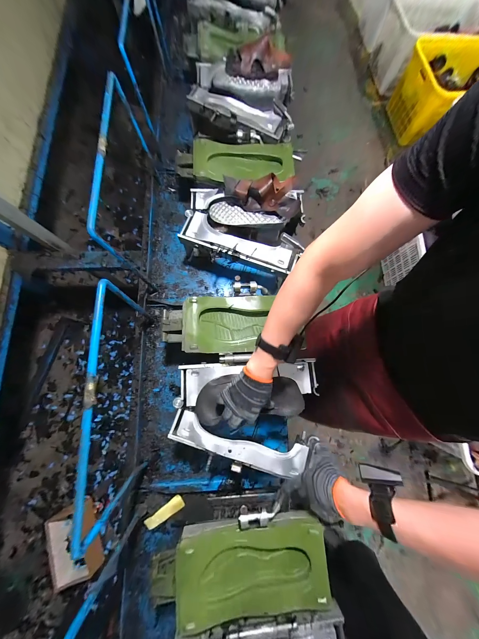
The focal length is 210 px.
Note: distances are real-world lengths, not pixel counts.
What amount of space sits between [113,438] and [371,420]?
5.013ft

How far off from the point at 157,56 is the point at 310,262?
4.278 feet

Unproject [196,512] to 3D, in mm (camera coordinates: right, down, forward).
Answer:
(-140, 627, 675)

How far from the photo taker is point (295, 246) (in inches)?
26.37

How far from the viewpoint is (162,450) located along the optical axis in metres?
0.70

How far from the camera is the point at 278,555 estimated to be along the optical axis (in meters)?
0.55

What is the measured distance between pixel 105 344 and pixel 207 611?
1480 millimetres

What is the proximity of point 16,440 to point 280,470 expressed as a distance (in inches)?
79.07

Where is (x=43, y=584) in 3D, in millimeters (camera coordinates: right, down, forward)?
(-1108, 1496, 1176)

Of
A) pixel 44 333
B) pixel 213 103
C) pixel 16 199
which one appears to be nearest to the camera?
pixel 213 103

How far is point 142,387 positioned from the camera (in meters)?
0.73

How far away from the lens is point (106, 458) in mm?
1348

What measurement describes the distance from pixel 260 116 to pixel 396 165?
92.0 cm

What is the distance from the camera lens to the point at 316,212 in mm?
1804

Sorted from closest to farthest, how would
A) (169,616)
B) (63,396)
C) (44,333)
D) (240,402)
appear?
(240,402) → (169,616) → (63,396) → (44,333)

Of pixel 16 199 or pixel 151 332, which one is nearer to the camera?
pixel 151 332

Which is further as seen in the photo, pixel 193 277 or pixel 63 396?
pixel 63 396

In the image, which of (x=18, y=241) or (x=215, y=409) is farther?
(x=18, y=241)

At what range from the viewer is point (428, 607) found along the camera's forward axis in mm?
1342

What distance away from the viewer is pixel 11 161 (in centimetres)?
102.5

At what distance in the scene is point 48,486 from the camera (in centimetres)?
130.4

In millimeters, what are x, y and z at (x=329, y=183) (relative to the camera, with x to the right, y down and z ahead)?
(864, -1314, 2003)

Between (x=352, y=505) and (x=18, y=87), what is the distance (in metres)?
2.13
